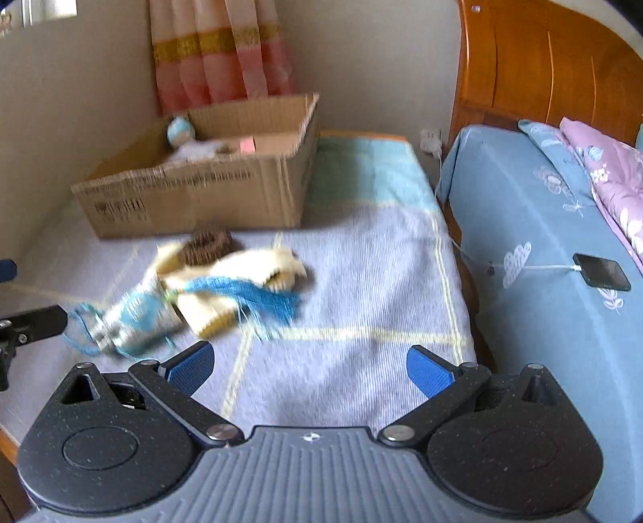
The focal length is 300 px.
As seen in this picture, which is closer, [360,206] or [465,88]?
[360,206]

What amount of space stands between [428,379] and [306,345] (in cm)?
10.1

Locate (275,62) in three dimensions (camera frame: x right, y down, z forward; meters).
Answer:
(-0.109, -0.623, 0.707)

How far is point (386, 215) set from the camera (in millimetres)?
285

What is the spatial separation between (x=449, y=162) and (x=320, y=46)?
635mm

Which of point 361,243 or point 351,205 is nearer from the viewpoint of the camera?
point 361,243

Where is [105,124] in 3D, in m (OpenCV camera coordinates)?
(-0.448, -0.327, 0.466)

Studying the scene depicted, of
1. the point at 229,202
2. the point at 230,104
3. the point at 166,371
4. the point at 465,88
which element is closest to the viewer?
the point at 166,371

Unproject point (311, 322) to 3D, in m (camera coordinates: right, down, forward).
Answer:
(-0.001, 0.033, 0.210)

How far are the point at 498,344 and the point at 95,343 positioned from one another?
757 mm

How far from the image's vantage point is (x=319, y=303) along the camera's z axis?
8.71 inches

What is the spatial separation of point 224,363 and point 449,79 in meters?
1.21

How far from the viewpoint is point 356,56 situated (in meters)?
0.87

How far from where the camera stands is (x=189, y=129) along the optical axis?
1.310 ft

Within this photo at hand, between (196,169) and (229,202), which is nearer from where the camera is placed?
(196,169)

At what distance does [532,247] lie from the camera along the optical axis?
500 millimetres

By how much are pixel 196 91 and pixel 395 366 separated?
0.79m

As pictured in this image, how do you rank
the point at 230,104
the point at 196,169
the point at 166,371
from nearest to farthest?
1. the point at 166,371
2. the point at 196,169
3. the point at 230,104

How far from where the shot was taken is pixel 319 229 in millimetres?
279

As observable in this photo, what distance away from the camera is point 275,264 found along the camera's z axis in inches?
8.86

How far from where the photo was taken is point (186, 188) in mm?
244

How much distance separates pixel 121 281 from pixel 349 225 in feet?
0.75

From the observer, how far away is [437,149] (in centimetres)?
106.5
